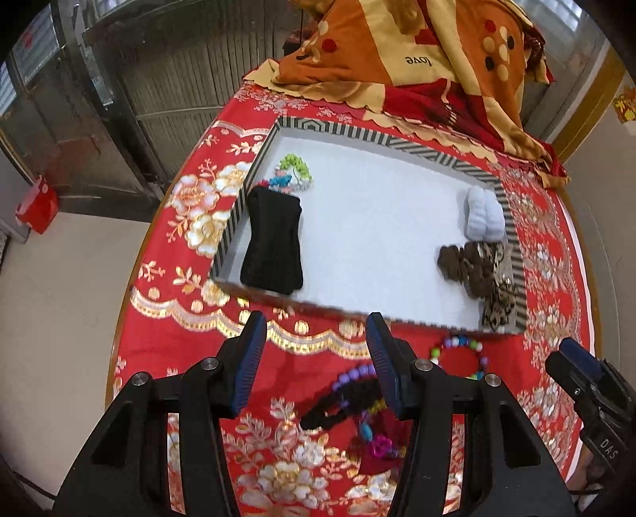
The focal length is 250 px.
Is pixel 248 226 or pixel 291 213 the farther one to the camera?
pixel 248 226

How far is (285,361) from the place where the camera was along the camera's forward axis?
0.662 feet

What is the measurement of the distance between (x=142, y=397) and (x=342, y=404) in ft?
0.522

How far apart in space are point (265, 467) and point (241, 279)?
6.88 inches

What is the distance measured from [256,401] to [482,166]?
0.477 metres

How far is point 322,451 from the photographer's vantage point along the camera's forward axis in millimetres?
169

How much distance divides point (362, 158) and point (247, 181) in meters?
0.156

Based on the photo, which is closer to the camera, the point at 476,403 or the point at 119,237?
the point at 476,403

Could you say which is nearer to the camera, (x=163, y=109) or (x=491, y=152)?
(x=491, y=152)

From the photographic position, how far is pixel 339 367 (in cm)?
20.2

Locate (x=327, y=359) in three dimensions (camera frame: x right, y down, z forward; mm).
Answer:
(11, 88, 205)

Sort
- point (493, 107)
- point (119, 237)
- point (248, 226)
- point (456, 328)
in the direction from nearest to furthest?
point (456, 328) → point (248, 226) → point (493, 107) → point (119, 237)

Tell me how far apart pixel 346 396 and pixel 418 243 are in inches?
6.92

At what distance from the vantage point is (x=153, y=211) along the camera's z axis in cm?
116.5

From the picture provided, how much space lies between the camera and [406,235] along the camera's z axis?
25.8cm

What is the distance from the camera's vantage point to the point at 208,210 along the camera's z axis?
0.834ft

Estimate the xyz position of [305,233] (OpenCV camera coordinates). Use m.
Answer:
(-0.010, -0.027, 0.250)

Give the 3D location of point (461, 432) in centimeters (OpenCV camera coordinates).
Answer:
(15.5, 18.2, 17.5)

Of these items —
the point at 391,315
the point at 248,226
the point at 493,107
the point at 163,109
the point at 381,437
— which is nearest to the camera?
the point at 381,437

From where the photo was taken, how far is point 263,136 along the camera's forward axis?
1.021 feet

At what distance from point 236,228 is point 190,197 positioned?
0.084 meters

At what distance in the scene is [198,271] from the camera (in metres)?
0.227

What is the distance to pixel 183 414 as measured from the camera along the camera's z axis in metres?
0.053
